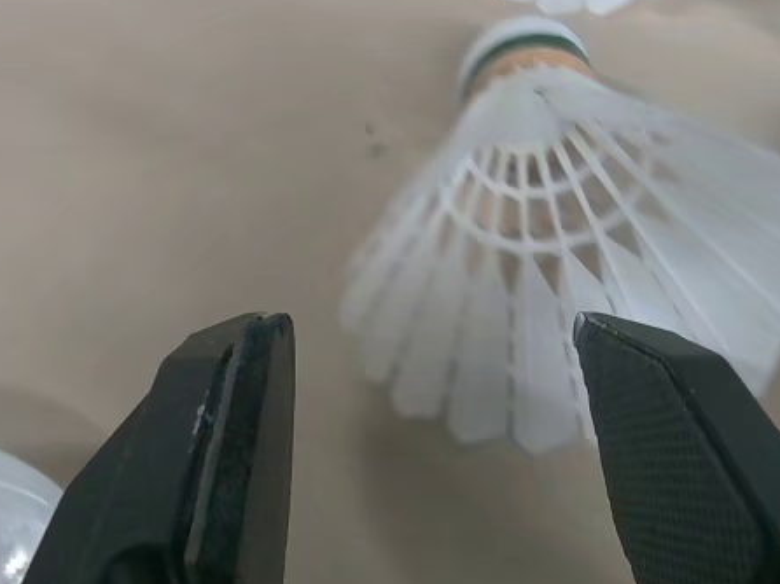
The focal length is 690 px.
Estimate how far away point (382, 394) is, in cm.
10.4
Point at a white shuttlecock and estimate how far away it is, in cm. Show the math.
Location: (576, 254)
Endpoints: (411, 180), (769, 378)
Span in the image = √((769 - 411)² + (378 - 180)²) = 409 px
True span ≈ 6.7 cm
Depth = focal length × true span / span in the image = 690 × 6.7 / 409 = 11.3 cm
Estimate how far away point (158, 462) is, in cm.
6.2
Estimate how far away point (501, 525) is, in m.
0.091
